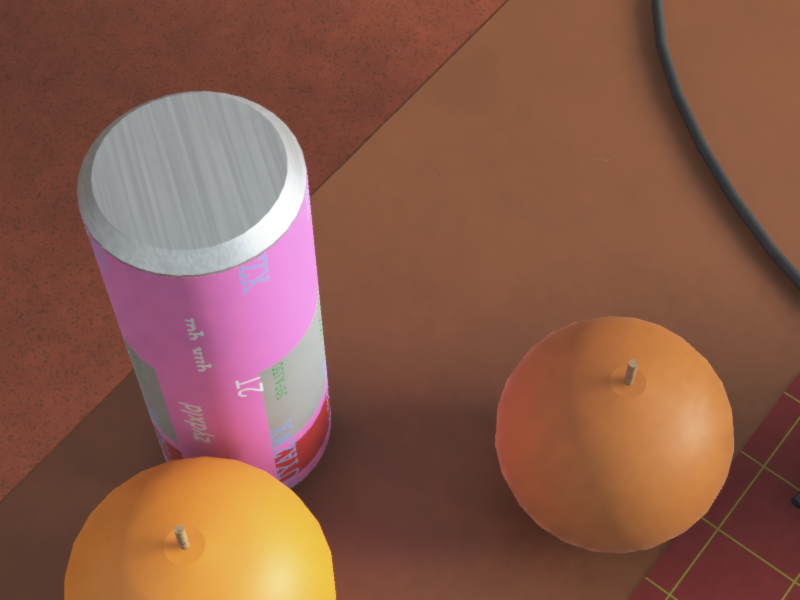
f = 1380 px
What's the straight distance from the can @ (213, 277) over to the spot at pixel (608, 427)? around 118 mm
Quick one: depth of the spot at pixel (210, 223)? around 309 mm
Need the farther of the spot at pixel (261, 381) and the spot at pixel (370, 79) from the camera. the spot at pixel (370, 79)
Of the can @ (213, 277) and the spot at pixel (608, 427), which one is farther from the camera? the spot at pixel (608, 427)
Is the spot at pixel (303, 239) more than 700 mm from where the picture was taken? no
